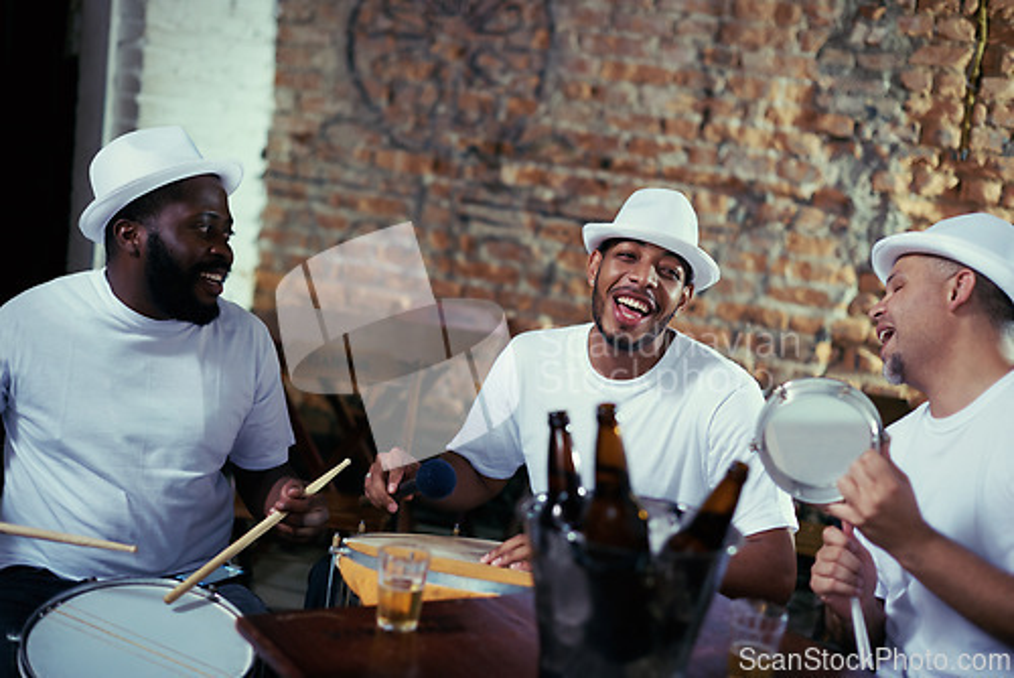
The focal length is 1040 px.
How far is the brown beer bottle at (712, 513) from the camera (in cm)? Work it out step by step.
Opposite edges: (746, 464), (673, 552)
Physical size ~ 13.5 cm
Apparent size = sqrt((746 - 673)**2 + (552 - 464)**2) = 114 px
Depth = focal length * physical size / apparent size = 1040 * 13.5 / 114 = 123.2 cm
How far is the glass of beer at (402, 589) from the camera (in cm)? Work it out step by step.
Opposite edges: (404, 546), (401, 632)
Physical size ~ 11.8 cm
Apparent size = sqrt((404 - 401)**2 + (632 - 546)**2) = 86 px
Depth = focal length * physical size / apparent size = 1040 * 11.8 / 86 = 142.7 cm
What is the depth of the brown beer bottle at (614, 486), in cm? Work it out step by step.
Opposite edges: (614, 404), (614, 549)
Physical size ~ 18.0 cm
Apparent size = 549 - 404 = 145 px
Depth = focal length * physical size / apparent size = 1040 * 18.0 / 145 = 129.1 cm
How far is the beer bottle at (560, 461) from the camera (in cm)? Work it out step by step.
Opposite edges: (562, 410), (554, 525)
Physical size ~ 15.2 cm
Apparent size = sqrt((562 - 554)**2 + (525 - 410)**2) = 115 px
Depth = focal length * physical size / apparent size = 1040 * 15.2 / 115 = 137.5 cm
